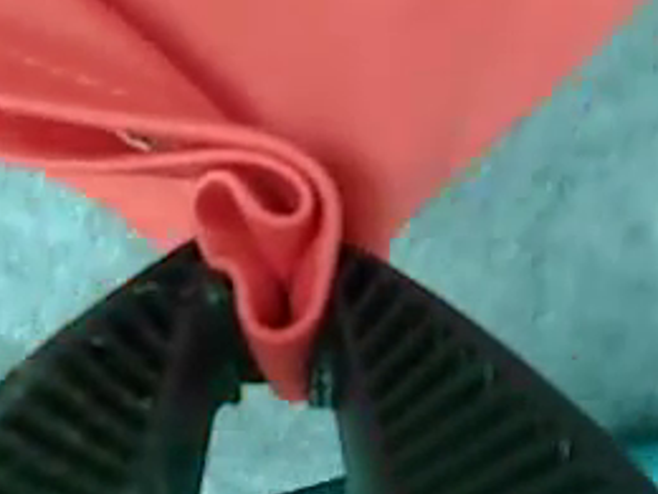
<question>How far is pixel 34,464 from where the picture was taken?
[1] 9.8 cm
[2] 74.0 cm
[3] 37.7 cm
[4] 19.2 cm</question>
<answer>[1] 9.8 cm</answer>
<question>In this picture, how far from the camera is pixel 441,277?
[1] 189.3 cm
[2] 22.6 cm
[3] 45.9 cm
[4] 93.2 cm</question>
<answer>[2] 22.6 cm</answer>
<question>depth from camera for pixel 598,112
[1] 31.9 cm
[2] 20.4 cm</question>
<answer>[2] 20.4 cm</answer>
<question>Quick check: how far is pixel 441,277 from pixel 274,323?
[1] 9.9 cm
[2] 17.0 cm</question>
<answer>[1] 9.9 cm</answer>
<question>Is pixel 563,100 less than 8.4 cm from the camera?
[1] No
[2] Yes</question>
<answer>[1] No</answer>
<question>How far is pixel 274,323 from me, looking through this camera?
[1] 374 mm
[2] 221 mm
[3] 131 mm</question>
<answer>[3] 131 mm</answer>
